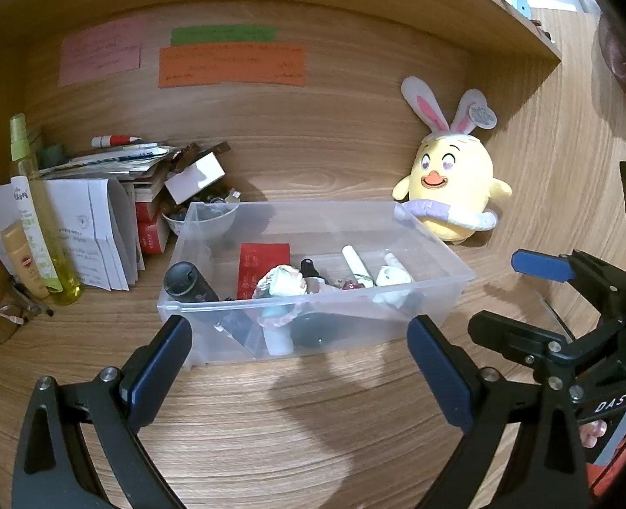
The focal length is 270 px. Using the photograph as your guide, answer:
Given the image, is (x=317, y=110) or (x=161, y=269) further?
(x=317, y=110)

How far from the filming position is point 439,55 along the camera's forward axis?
1.117 feet

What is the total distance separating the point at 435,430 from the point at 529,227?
1.131 ft

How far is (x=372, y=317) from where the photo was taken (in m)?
0.206

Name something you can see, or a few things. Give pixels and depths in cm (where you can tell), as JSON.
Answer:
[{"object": "clear plastic bin", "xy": [439, 296]}, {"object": "yellow plush chick", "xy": [456, 183], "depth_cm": 33.8}, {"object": "red packet", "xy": [263, 266]}, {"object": "black bottle", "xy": [189, 286], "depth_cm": 15.1}, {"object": "tall yellow spray bottle", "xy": [34, 204]}]

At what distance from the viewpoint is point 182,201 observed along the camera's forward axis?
297 mm

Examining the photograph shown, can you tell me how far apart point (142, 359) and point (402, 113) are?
1.565 ft

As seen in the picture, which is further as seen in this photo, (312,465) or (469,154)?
(469,154)

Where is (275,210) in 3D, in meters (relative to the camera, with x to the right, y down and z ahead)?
(-0.042, -0.050, 0.299)

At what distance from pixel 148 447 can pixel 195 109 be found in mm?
390

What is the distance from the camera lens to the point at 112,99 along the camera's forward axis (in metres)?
0.250

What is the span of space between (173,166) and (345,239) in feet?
0.789

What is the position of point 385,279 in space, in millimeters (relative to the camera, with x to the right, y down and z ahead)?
(77, 26, 275)

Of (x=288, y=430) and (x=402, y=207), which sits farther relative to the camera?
(x=402, y=207)

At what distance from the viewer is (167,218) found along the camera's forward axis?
0.963 feet

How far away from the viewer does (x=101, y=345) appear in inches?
7.27

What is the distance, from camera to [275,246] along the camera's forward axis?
0.300m

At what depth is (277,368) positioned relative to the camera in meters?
0.207
